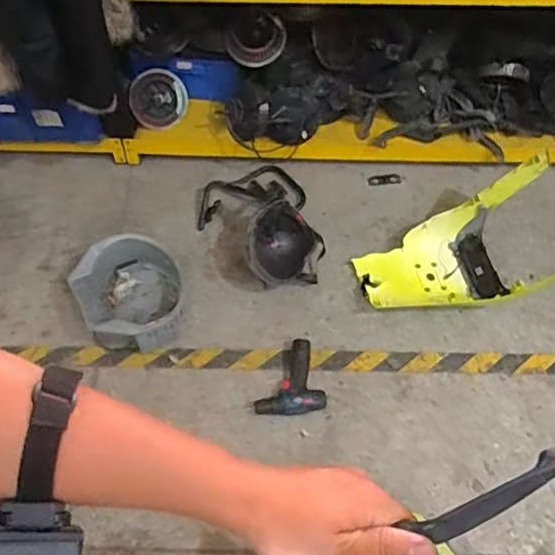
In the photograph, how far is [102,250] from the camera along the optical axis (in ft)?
5.180

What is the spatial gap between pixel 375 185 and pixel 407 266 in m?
0.330

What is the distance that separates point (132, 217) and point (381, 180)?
80.9 centimetres

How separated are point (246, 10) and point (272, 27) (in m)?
0.099

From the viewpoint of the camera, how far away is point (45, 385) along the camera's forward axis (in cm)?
35.0

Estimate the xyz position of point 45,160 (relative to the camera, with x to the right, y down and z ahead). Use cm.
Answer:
(-78.9, -39.9, 194.9)

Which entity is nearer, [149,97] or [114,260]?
[114,260]

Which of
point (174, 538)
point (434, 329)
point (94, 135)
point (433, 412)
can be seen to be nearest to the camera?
point (174, 538)

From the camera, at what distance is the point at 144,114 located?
6.065 ft

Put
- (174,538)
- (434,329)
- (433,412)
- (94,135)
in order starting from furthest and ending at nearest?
(94,135)
(434,329)
(433,412)
(174,538)

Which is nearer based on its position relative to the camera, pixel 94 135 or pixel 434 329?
pixel 434 329

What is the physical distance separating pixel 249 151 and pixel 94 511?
45.24 inches

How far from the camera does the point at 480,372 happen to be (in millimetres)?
1573

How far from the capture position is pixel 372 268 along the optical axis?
1.700m

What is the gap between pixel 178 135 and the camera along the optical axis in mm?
1906

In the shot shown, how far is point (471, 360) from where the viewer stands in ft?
5.233

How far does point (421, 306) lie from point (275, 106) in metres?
0.738

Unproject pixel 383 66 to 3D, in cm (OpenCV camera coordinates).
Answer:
(31.8, -63.2, 175.8)

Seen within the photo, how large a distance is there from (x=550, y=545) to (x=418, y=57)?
1.339 m

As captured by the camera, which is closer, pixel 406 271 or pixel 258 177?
pixel 406 271

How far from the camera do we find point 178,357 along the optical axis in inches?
61.60

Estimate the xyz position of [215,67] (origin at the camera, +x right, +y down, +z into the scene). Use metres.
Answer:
(-0.197, -0.661, 1.828)

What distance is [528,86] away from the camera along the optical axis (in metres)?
1.781
